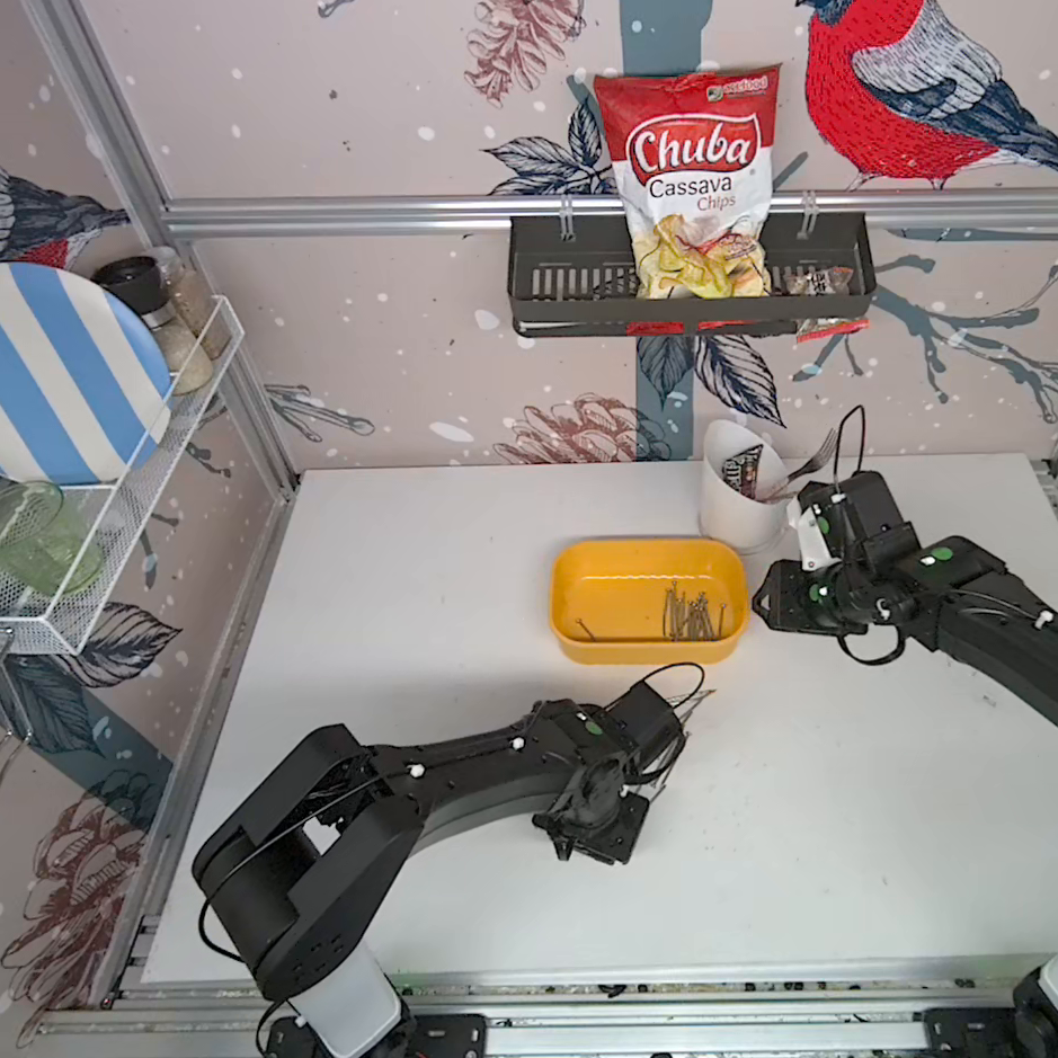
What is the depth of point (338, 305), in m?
1.083
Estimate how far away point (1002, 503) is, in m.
1.210
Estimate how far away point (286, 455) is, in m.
1.244
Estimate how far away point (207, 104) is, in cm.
89.1
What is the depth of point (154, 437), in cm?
80.3
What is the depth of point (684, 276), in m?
0.877
